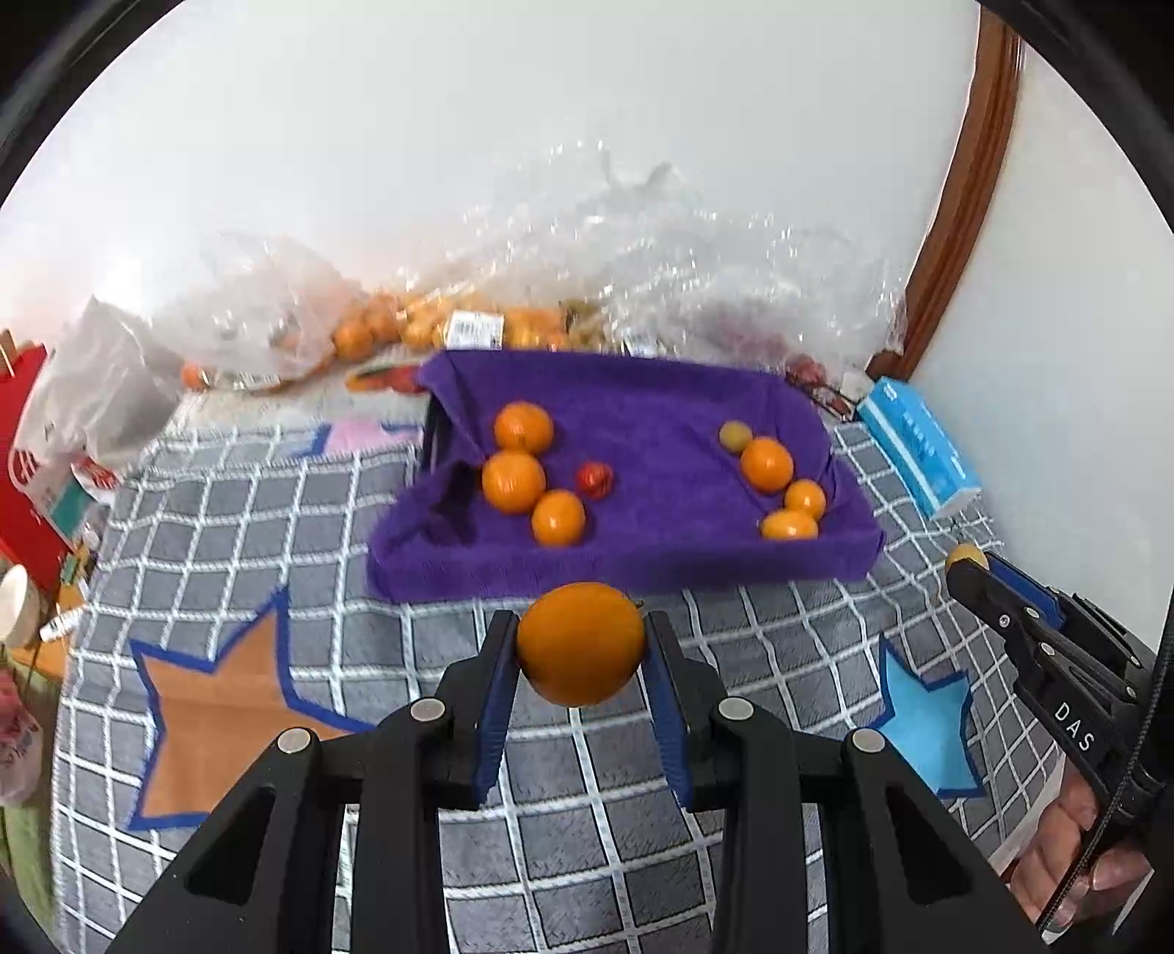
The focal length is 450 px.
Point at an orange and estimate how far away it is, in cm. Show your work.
Pixel: (580, 637)
Endpoints: (516, 644), (643, 644)
Size in pixels = 643 - 516 = 127 px
Real size ≈ 3.0 cm
Depth = focal length · real size / size in pixels = 450 · 3.0 / 127 = 10.6 cm
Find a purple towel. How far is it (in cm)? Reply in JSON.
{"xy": [679, 521], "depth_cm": 30.9}
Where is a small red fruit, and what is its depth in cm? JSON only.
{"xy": [593, 478], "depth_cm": 29.7}
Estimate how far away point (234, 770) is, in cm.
15.0
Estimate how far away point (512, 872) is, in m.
0.152
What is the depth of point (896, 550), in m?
0.328
